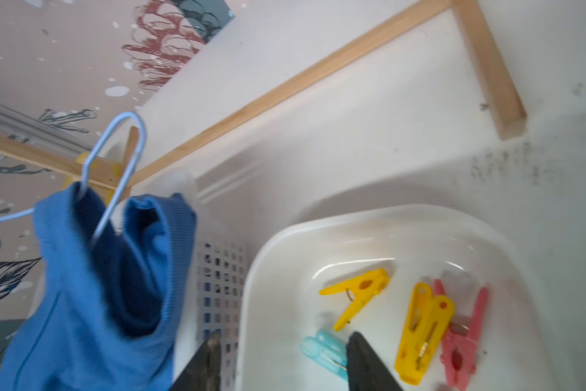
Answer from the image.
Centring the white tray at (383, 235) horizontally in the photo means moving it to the left.
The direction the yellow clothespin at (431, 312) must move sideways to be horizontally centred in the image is left.
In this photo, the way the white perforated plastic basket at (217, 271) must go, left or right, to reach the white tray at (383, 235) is right.
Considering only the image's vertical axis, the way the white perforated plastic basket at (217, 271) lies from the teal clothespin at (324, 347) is up.
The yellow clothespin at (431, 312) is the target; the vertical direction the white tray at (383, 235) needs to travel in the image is down.
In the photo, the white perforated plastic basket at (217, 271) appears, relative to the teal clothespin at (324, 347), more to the left.
